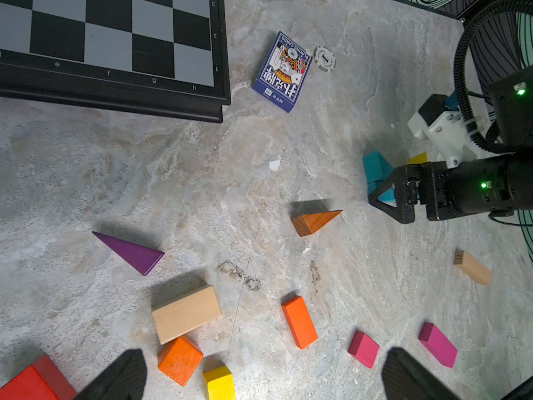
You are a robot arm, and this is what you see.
With image rows numbered from the top starting at zero, is the row number of the purple wedge smaller than that of the orange cube at column 180, row 360? Answer: yes
Would sliding the orange cuboid leftward in the image start closing the horizontal gap to the orange cube at column 180, row 360? Answer: yes
Cutting away the image from the bottom up, is the purple wedge gone before the orange cube at column 180, row 360? Answer: no
Suppose the camera were aimed squarely at the purple wedge. Which way, right or left, should it pan to center the yellow block at column 219, row 387? Answer: right
To decrease the gap between the red block at column 33, row 395 and the orange cuboid by moving only the red block at column 33, row 395, do I sweep it right or left in the image? Answer: right
Suppose someone at the camera is told the red block at column 33, row 395 is rightward of the orange cube at column 180, row 360. Were they told the truth? Answer: no
